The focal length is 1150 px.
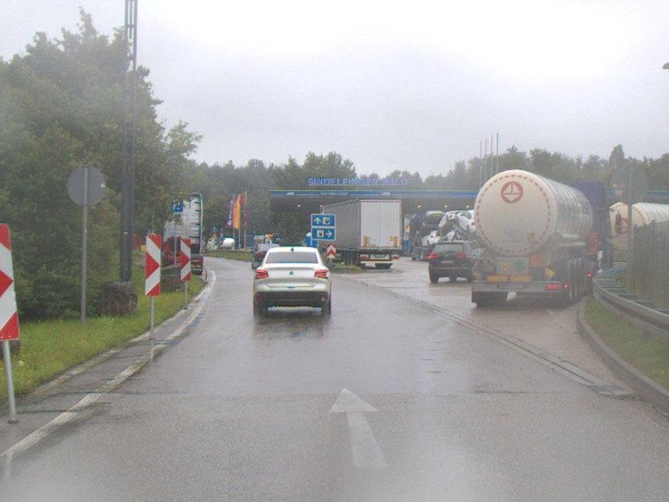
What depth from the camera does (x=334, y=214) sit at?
71.1 metres

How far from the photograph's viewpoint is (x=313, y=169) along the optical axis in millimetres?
70853

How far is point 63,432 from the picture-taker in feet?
34.5

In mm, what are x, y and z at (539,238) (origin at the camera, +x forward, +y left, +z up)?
(27877, -5004, 301)

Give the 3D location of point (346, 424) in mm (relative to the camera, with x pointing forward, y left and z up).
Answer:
(10281, -110, -1473)

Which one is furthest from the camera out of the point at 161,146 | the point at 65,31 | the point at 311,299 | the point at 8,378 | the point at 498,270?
the point at 65,31

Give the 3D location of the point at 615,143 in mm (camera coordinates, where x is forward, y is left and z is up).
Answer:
(27505, -6770, 2460)

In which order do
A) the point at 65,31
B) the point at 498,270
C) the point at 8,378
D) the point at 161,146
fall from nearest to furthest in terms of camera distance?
the point at 8,378, the point at 498,270, the point at 161,146, the point at 65,31

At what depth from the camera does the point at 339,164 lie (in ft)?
233

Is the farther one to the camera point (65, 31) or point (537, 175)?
point (65, 31)

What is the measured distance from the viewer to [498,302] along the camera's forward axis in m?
27.8

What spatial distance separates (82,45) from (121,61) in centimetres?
232

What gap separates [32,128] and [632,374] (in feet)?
48.5

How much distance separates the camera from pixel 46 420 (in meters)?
10.5

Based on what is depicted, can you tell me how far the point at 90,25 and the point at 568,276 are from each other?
2923 cm

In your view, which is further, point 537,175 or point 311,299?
point 537,175

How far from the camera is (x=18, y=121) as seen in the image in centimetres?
2309

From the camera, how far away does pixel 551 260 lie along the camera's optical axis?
1164 inches

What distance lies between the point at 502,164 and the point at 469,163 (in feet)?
2.65

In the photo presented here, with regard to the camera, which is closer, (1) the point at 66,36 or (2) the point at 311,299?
(2) the point at 311,299

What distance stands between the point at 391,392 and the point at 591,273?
17121mm

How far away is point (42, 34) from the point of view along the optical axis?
51.1 m

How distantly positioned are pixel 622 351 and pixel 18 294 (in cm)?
846
